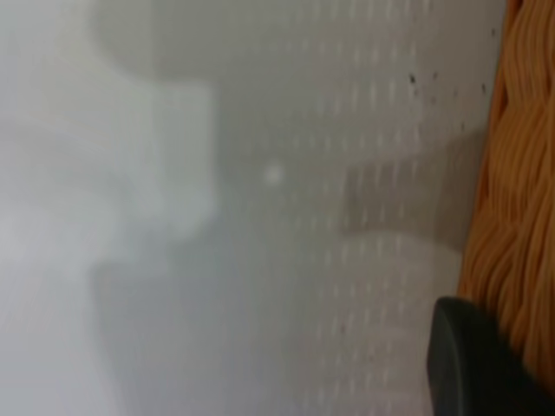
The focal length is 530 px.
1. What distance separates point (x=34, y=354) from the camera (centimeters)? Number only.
17.5
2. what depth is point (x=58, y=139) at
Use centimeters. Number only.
16.0
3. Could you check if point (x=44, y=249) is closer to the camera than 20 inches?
yes
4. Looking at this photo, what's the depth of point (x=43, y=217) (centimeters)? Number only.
16.5
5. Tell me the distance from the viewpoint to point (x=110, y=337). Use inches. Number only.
6.9
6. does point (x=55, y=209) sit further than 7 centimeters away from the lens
yes
